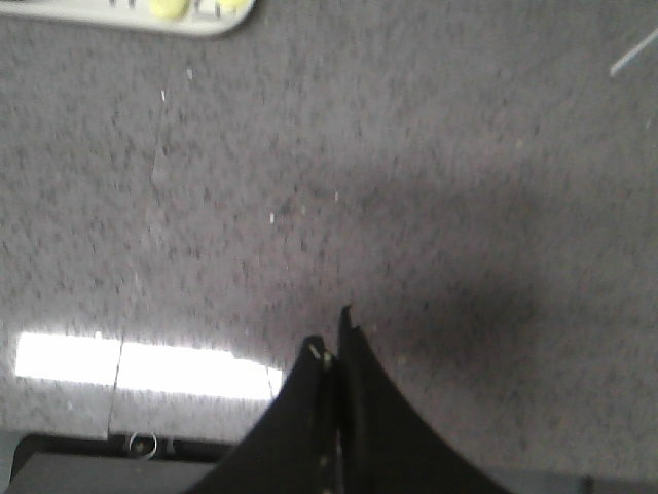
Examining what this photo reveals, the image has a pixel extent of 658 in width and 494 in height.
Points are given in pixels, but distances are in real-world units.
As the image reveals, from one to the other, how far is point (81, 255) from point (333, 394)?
25.1 centimetres

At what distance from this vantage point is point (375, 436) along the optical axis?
7.4cm

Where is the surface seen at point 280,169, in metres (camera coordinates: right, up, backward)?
(-0.028, 0.040, -0.310)

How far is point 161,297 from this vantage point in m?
0.297

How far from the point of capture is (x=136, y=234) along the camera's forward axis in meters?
0.300

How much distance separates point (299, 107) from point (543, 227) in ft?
0.552

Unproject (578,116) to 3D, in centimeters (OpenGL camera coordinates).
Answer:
(16.1, 7.5, -32.5)

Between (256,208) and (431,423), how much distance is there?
6.42 inches

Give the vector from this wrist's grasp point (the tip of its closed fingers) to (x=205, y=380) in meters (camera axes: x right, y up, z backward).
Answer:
(-0.073, -0.052, -0.177)

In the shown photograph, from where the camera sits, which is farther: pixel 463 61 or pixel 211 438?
pixel 463 61

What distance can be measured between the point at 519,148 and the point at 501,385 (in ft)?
0.478

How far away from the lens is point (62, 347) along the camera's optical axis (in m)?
0.292

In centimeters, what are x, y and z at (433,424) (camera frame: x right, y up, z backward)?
(6.3, -11.0, -29.7)

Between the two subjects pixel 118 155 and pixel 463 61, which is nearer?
pixel 118 155

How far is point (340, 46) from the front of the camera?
1.064ft

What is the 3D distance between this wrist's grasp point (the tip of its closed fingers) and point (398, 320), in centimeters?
19.2

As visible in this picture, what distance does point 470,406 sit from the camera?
0.980ft

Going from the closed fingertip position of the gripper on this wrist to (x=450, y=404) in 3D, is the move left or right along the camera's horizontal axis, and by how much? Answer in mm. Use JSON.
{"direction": "right", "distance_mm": 70}

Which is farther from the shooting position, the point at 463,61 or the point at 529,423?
the point at 463,61

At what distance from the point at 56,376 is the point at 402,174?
23.4 cm

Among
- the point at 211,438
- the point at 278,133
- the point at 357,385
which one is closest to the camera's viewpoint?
the point at 357,385

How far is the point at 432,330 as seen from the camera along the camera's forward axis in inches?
11.95

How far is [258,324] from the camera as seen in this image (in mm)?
298

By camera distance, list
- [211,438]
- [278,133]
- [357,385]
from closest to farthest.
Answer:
1. [357,385]
2. [211,438]
3. [278,133]

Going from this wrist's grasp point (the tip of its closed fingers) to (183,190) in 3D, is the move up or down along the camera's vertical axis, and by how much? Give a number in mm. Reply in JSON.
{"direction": "up", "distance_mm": 58}

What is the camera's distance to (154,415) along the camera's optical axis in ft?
0.951

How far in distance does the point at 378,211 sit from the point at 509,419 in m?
0.144
